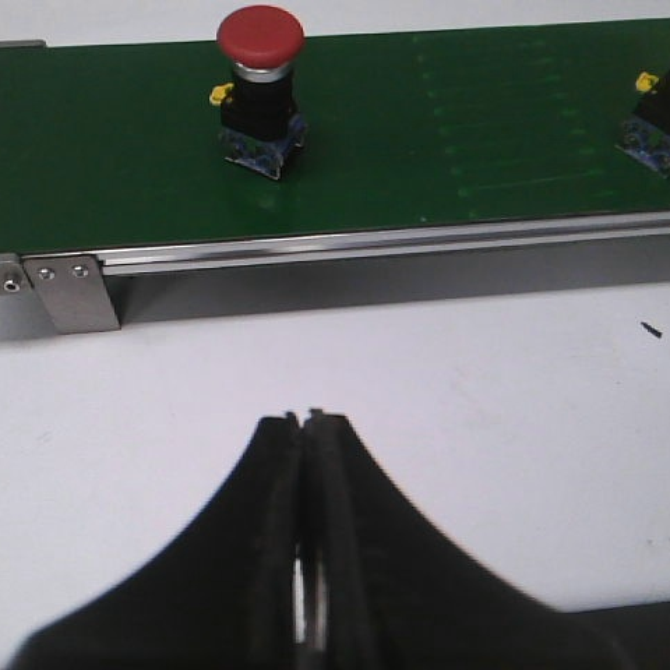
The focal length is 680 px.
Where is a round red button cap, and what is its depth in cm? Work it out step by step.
Position in the image: (261, 35)
Endpoints: (217, 37), (303, 37)
Apparent span = 303 − 217 = 86 px
True span ≈ 3.8 cm
Distance from the camera = focal length × true span ÷ apparent span = 680 × 3.8 ÷ 86 = 30.0 cm
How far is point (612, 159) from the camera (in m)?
0.366
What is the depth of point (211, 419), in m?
0.355
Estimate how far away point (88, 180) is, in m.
0.347
